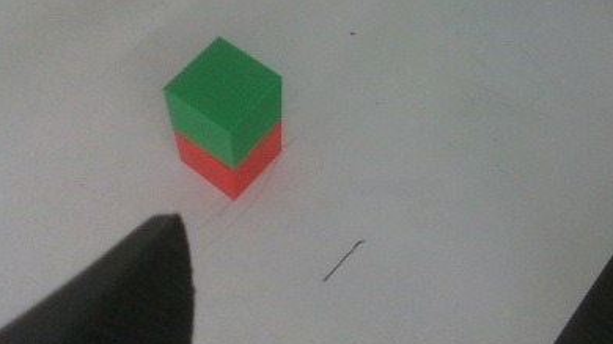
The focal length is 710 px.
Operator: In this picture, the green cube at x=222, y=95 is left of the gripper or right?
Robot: Left
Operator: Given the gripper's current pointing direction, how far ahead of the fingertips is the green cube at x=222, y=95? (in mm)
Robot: Around 289 millimetres
